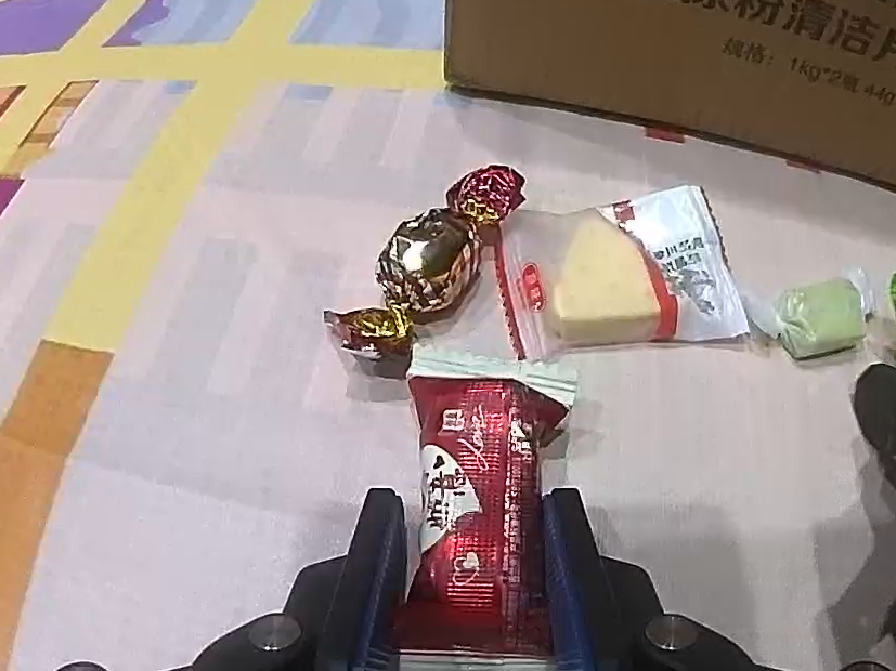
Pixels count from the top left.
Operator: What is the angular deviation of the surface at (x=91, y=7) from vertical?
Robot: ~90 degrees
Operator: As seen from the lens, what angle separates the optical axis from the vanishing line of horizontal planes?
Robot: ~56 degrees
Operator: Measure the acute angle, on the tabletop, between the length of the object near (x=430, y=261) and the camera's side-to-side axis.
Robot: ~57 degrees
